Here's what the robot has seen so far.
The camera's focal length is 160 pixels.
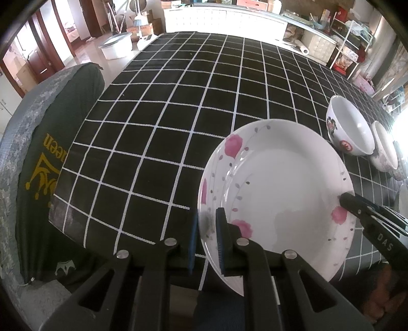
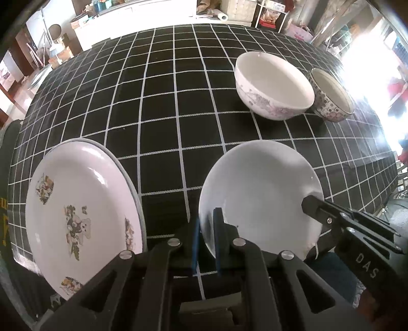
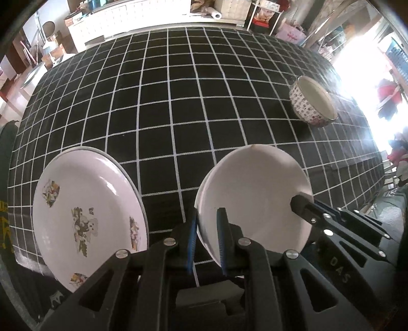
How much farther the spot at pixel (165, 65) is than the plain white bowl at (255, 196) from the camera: 9.4 cm.
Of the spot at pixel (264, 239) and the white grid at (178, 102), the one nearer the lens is the spot at pixel (264, 239).
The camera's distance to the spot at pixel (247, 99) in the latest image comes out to 24.3 cm.
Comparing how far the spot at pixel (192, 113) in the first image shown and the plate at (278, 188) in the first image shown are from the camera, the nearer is the plate at (278, 188) in the first image shown.
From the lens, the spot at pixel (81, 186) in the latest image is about 15.4 cm away.
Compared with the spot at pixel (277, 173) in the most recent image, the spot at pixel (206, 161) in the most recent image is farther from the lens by 5.9 cm.
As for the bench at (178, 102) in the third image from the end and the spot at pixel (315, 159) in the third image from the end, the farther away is the bench at (178, 102) in the third image from the end.
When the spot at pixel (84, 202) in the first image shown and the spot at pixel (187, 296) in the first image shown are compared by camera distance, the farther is the spot at pixel (84, 202) in the first image shown.
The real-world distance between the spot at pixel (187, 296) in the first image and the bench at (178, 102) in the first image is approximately 25.3 cm.
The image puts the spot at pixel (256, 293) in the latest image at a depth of 4.4 cm.
